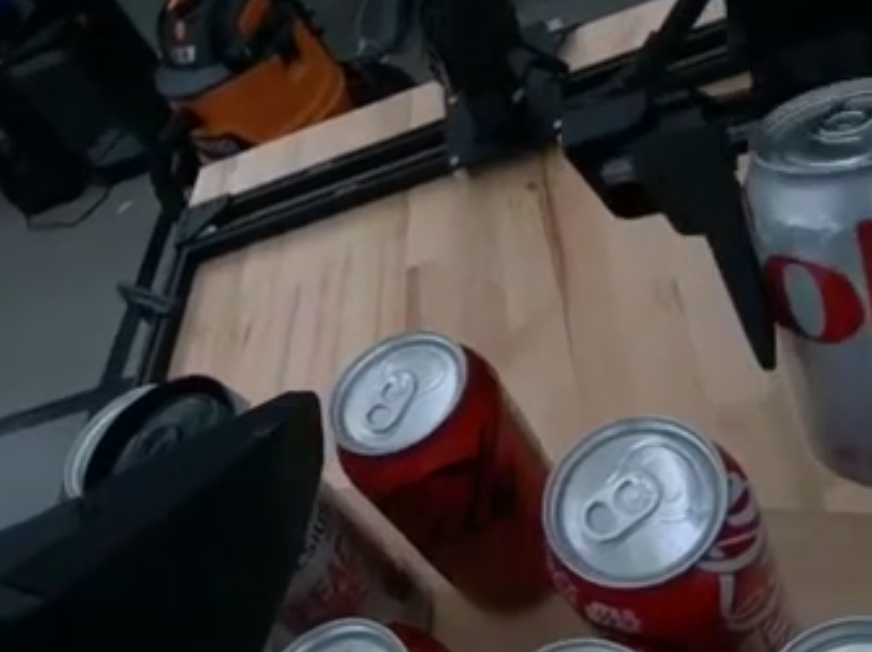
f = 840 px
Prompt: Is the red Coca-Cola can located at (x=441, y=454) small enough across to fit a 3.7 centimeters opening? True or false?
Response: False.

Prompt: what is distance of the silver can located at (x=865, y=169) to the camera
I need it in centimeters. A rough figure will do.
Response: 21 centimeters, roughly.

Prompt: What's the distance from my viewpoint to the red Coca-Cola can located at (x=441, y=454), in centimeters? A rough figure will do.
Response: The camera is 28 centimeters from the red Coca-Cola can located at (x=441, y=454).

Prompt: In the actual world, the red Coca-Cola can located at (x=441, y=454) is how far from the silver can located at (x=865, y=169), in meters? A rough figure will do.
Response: That's roughly 0.16 meters.

